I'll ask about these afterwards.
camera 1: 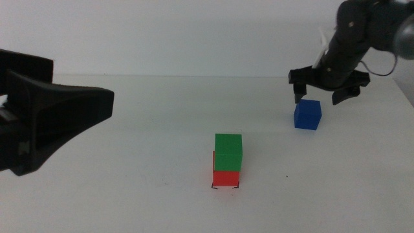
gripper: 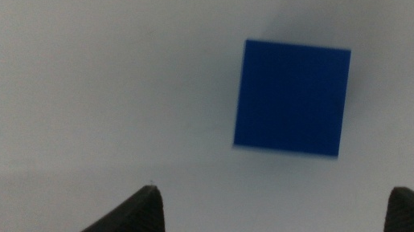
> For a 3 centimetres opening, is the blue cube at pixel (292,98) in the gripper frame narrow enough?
no
